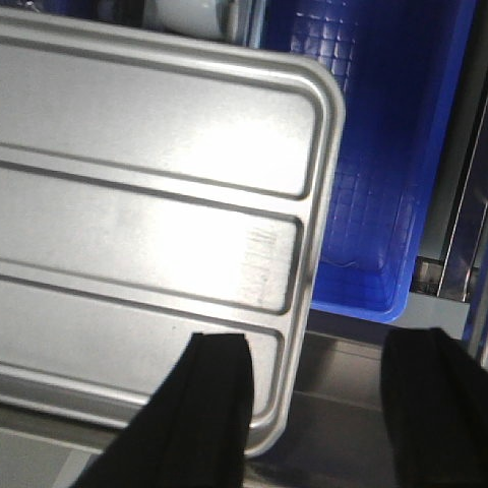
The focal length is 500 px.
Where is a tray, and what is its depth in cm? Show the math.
Position in the image: (137, 204)
Opposite edges: (105, 424), (169, 35)
Apparent size = √((169 - 105)² + (424 - 35)²) = 394 px
Actual size ≈ 13.2 cm
Distance from the camera = focal length × actual size / apparent size = 500 × 13.2 / 394 = 16.8 cm
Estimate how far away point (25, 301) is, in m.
0.175
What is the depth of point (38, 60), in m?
0.157
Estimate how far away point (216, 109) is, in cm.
15.5
